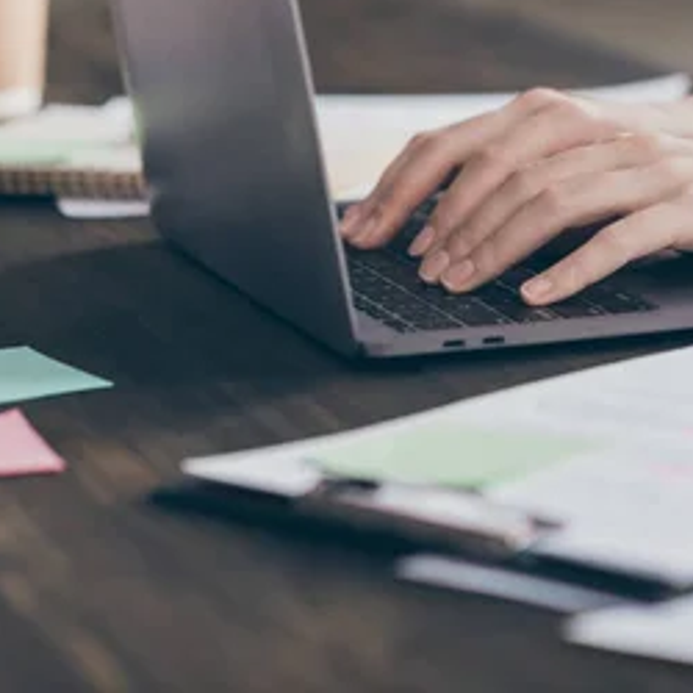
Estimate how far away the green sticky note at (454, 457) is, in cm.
108.1
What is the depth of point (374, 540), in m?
1.035
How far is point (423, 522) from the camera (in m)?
1.040
